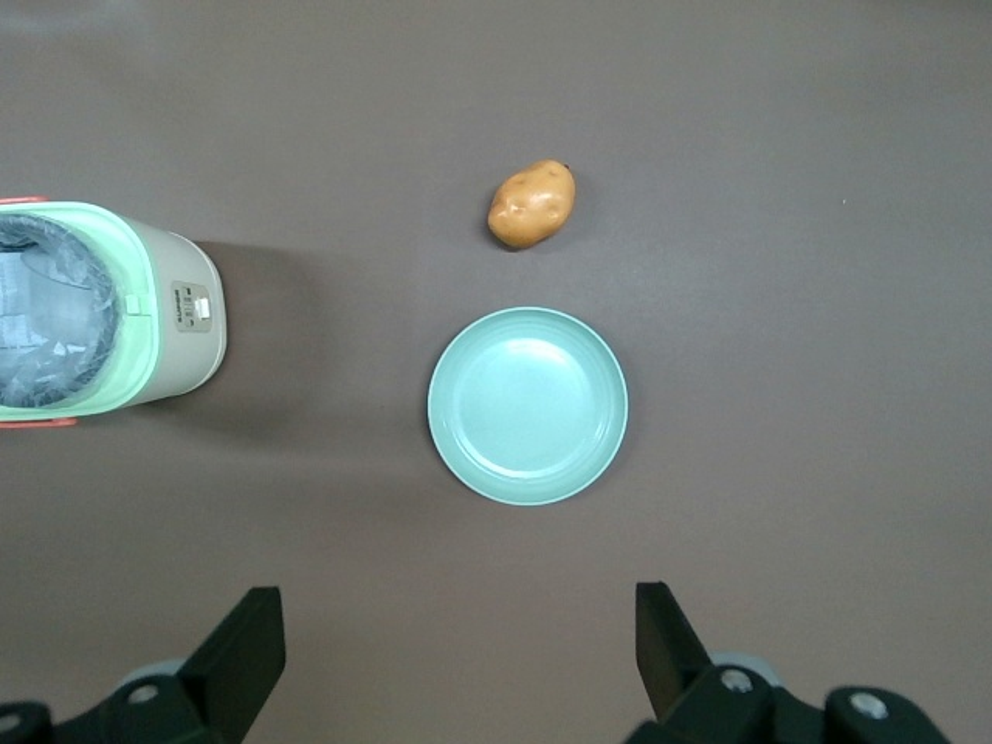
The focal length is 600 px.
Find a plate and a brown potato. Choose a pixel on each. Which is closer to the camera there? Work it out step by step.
Plate: at (529, 388), depth ≈ 60.9 cm
Brown potato: at (532, 202), depth ≈ 55.1 cm
Comparison: 55.1 < 60.9
Closer to the camera: brown potato
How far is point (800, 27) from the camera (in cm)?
59.3
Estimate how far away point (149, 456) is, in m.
0.618
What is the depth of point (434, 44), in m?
0.591
